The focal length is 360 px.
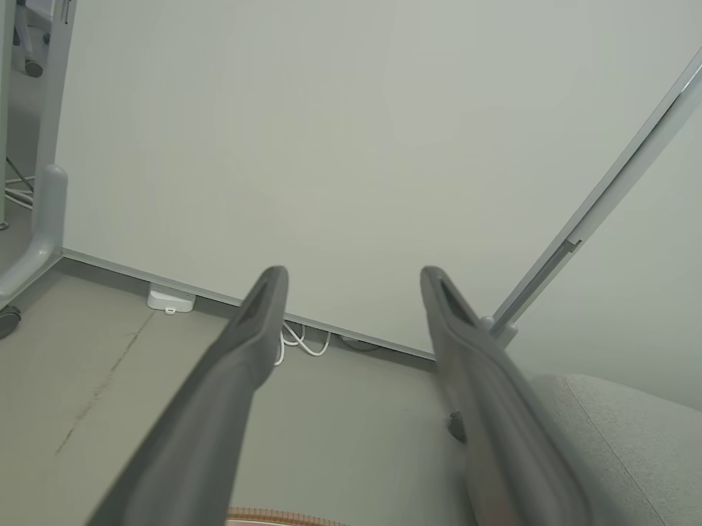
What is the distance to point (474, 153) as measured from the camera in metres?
0.660

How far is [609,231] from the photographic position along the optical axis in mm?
772

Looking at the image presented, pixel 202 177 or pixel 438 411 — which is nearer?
pixel 202 177

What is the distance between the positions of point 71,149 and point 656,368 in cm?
158.2

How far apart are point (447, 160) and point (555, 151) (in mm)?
216

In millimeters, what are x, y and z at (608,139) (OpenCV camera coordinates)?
(505, -242, 660)

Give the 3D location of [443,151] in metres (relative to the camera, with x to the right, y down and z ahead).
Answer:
(0.174, -0.210, 0.655)

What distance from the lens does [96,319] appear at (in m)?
0.700

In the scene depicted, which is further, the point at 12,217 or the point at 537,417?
the point at 12,217

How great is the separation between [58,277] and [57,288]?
32 millimetres

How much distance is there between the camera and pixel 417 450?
76.0cm

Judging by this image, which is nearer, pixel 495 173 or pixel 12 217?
pixel 495 173

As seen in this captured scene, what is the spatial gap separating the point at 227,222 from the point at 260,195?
0.292 feet

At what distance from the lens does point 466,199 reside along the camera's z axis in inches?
27.94

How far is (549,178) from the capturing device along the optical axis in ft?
2.289

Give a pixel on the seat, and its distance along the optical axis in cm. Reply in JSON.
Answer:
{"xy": [665, 453], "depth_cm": 46.9}

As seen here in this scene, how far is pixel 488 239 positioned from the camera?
0.764 meters

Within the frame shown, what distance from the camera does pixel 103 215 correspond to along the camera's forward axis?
0.676 meters
